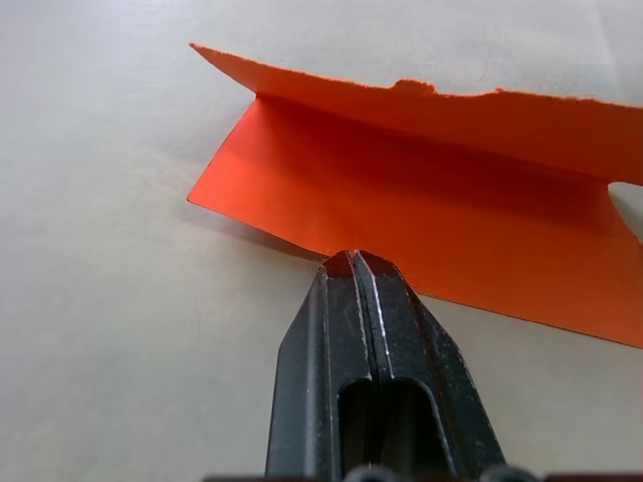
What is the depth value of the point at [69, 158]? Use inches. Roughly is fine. about 5 in
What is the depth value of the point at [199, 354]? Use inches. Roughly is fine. about 4 in
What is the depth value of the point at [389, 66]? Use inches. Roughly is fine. about 7 in
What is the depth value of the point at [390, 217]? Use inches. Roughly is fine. about 5 in
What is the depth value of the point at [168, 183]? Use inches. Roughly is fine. about 5 in
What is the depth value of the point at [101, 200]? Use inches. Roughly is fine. about 5 in
